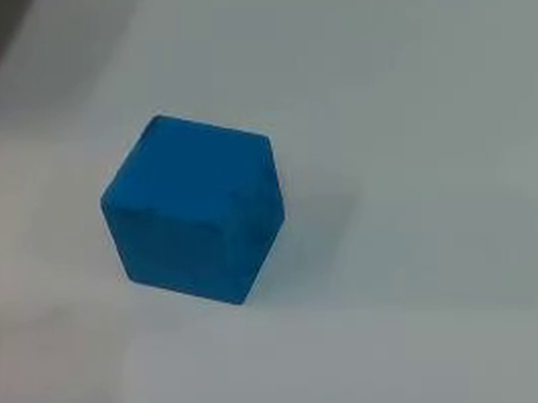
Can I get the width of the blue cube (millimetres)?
Looks like 74 mm.

